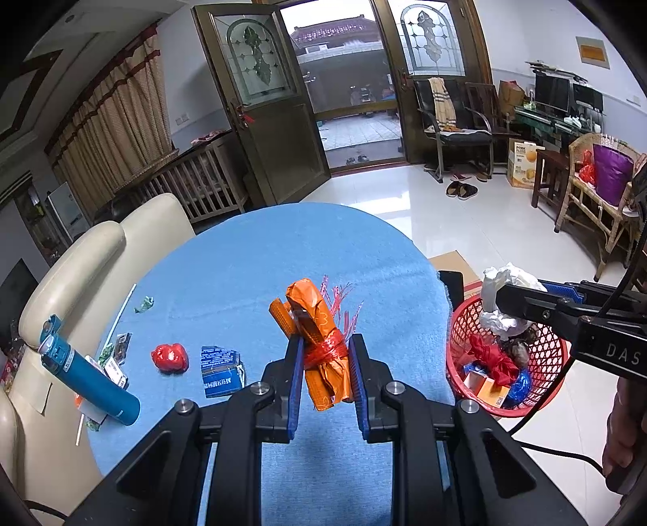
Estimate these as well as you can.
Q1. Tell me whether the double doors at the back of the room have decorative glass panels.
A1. Yes, the doors have decorative glass panels.

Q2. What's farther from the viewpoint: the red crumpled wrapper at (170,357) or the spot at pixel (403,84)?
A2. the spot at pixel (403,84)

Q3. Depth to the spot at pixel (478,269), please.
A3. approximately 1.14m

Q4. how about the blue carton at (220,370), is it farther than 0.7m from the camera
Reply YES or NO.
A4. NO

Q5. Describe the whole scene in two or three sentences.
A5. A black gripper reaches over a round table with a blue cover, holding an orange wrapped item tied with red ribbon. Around the table are cream padded seats and a red basket full of odds and ends. Behind it, a bright tiled room with chairs and a computer desk opens through double doors to the outside.

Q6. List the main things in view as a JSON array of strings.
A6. ["black gripper", "orange wrapped item with red ribbon", "round table with blue cover", "blue cylindrical container", "small blue box", "shiny red wrapped item", "red basket", "cream padded seats", "wicker chair", "black chair", "sandals", "computer monitor", "double doors", "curtain"]

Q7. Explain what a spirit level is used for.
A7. A spirit level is used to check whether a surface is perfectly horizontal or vertical.

